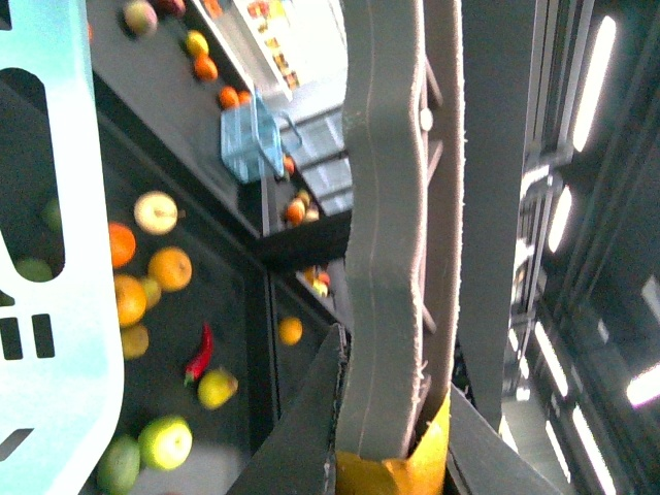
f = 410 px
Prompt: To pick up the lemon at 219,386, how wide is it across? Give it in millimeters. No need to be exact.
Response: about 77 mm

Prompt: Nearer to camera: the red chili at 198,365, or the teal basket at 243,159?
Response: the red chili

